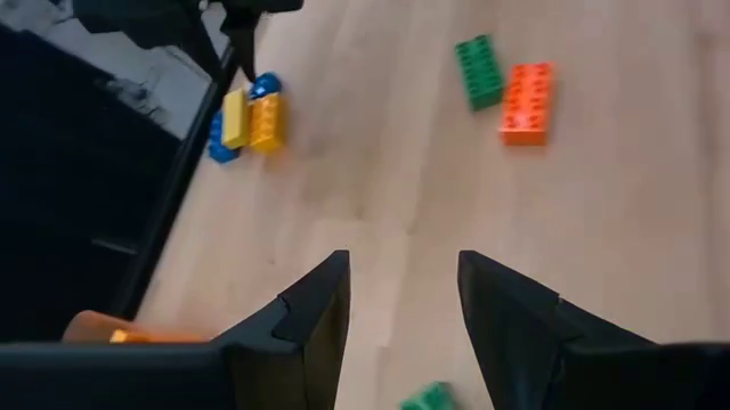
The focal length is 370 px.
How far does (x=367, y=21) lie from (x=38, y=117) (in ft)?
4.15

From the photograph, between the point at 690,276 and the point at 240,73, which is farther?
the point at 240,73

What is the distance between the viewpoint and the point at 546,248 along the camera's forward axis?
0.25 meters

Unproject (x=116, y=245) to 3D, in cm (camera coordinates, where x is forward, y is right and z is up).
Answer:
(130.8, -89.7, -13.2)

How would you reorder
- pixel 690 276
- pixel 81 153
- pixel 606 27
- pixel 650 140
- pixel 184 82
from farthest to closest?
pixel 184 82, pixel 81 153, pixel 606 27, pixel 650 140, pixel 690 276

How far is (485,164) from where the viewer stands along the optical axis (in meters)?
0.30

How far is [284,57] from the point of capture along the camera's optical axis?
47.4cm

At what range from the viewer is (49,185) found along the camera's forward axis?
115.4cm

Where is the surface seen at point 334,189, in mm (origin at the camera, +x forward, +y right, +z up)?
(352, -31, 18)

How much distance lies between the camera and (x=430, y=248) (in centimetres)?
28.8

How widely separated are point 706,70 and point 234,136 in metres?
0.40

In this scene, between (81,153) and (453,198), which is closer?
(453,198)

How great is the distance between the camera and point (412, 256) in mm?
292

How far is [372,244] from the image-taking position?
312 mm

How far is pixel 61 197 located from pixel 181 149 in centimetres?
104.0

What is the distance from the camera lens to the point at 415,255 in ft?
0.95

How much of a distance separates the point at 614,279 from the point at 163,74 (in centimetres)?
295.2

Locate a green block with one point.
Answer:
(428, 395)
